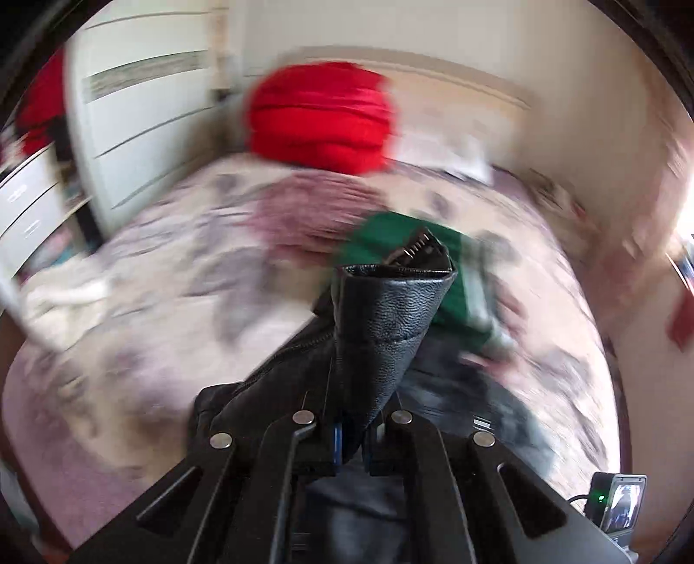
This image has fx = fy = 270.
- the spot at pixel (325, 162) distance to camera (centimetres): 96.0
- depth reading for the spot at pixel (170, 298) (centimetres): 51.5
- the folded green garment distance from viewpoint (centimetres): 61.0
